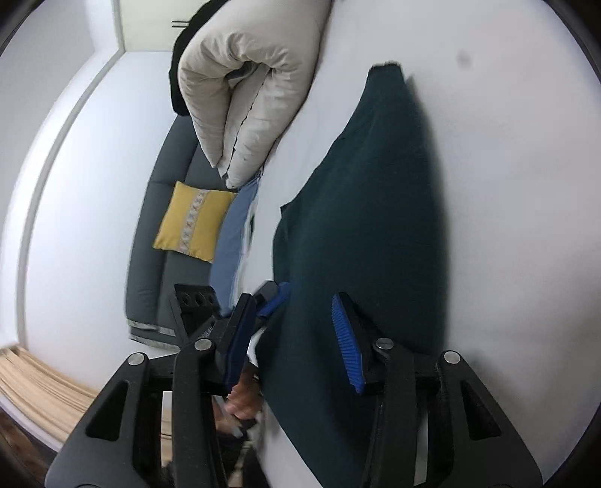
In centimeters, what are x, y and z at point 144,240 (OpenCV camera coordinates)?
(-99.5, -3.6, 132.6)

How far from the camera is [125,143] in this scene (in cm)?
138.2

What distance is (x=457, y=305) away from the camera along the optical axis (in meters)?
0.076

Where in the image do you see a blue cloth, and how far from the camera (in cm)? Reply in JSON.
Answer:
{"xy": [233, 240], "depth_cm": 95.9}

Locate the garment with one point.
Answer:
[368,210]

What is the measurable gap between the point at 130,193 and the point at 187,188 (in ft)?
1.762

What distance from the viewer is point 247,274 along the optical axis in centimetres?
63.5

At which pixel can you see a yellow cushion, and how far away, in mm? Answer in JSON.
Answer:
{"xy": [195, 222], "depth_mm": 1214}

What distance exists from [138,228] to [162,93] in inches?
47.37

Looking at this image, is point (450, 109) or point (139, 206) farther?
point (139, 206)

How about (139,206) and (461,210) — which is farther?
(139,206)

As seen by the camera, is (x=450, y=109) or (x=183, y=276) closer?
(x=450, y=109)

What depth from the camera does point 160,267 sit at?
1336 mm

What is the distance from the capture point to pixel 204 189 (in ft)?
4.528

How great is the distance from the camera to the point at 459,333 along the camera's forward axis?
0.071m

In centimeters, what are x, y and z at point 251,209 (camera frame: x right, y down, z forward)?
(-15.5, -13.0, 82.7)

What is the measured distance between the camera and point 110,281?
4.265 ft

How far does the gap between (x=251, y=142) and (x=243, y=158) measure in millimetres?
90

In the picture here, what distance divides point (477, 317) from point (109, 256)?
74.08 inches

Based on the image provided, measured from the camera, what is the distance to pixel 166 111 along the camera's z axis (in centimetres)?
146.4
